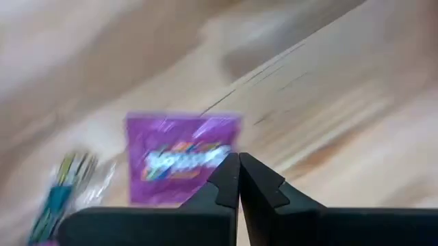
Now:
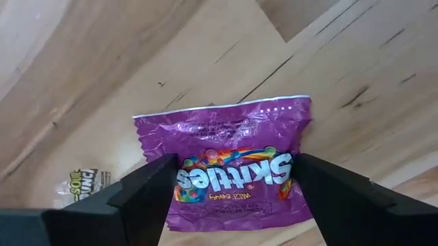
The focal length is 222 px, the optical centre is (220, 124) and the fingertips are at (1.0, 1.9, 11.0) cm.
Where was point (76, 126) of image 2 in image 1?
[75, 120]
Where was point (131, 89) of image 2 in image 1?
[125, 101]
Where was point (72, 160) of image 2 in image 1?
[66, 144]
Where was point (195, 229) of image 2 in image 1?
[154, 201]
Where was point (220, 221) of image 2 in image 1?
[172, 194]
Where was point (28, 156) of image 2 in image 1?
[27, 140]
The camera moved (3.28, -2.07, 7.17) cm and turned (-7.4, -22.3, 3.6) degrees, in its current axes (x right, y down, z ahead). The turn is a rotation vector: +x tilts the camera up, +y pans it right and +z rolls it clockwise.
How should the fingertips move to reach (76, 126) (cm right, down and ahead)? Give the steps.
In image 1: (75, 120)
Lens distortion: small
Without the rotation = (75, 120) rotated by (7.4, 22.3, -3.6) degrees = (176, 99)
Parallax in x = 176 − 76 = 100 px
Pixels from centre = 176 − 220 = -44 px
Depth = (focal length × move right − pixels from centre × move ahead) / parallax = (222 × 3.28 − (-44) × 7.17) / 100 = (728.16 − (-315.48)) / 100 = 1043.64 / 100 = 10.4 cm
Right of the camera = (x − centre x) × depth / focal length = (76 − 220) × 10.4 / 222 = -6.7 cm
Down from the camera = (y − centre y) × depth / focal length = (126 − 124) × 10.4 / 222 = 0.1 cm
From the fingertips = (right, down, depth) − fingertips = (-6.7, 0.1, 10.4) − (1.0, 1.9, 11.0) = (-7.7, -1.8, -0.6) cm
Between the fingers? no
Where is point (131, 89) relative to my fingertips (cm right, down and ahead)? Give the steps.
In image 1: (125, 101)
Lens distortion: small
Without the rotation = (125, 101) rotated by (7.4, 22.3, -3.6) degrees = (214, 77)
Parallax in x = 214 − 131 = 83 px
Pixels from centre = 214 − 220 = -6 px
Depth = (focal length × move right − pixels from centre × move ahead) / parallax = (222 × 3.28 − (-6) × 7.17) / 83 = (728.16 − (-43.02)) / 83 = 771.18 / 83 = 9.3 cm
Right of the camera = (x − centre x) × depth / focal length = (131 − 220) × 9.3 / 222 = -3.7 cm
Down from the camera = (y − centre y) × depth / focal length = (89 − 124) × 9.3 / 222 = -1.5 cm
From the fingertips = (right, down, depth) − fingertips = (-3.7, -1.5, 9.3) − (1.0, 1.9, 11.0) = (-4.7, -3.4, -1.7) cm
Between the fingers? no
